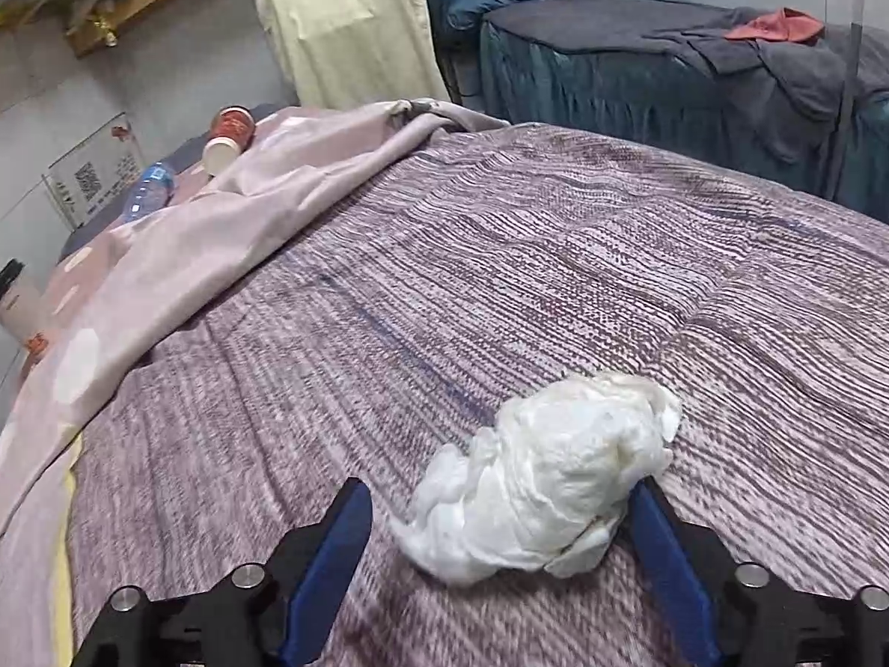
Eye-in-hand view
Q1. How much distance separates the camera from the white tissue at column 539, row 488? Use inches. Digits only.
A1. 4.4

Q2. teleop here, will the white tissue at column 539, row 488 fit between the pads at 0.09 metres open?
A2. yes

